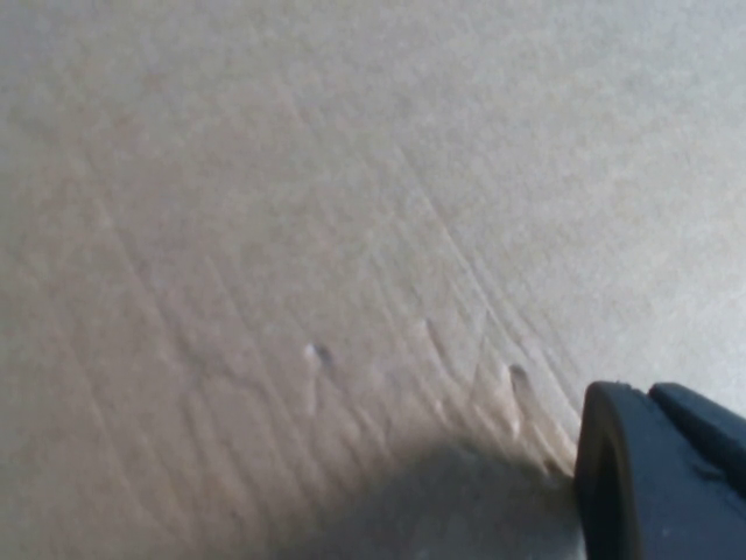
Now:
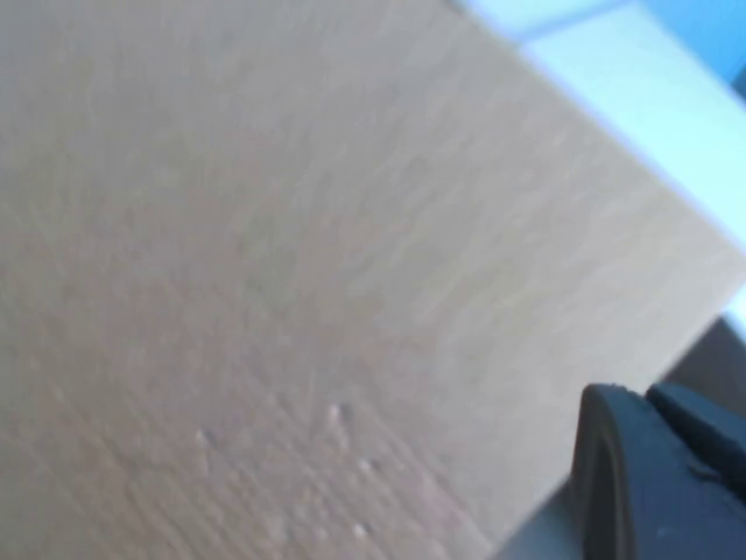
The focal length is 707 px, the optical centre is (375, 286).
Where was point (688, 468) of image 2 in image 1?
on the gripper
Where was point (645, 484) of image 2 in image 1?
on the gripper
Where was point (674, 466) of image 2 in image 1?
on the gripper
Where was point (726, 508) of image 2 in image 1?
on the gripper
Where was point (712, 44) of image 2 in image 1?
out of view
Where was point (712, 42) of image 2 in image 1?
out of view
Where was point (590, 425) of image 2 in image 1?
on the gripper
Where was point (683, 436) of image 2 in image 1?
on the gripper
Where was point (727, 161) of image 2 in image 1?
out of view
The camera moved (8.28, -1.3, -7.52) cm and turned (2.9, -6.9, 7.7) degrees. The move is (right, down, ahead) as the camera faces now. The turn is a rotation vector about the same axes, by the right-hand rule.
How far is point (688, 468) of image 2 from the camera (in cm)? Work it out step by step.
Match in image 1: it moves with the camera, so can't triangulate
Depth ≈ 8.9 cm
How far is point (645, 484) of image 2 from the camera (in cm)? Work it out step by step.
Match in image 1: it moves with the camera, so can't triangulate
Depth ≈ 8.5 cm
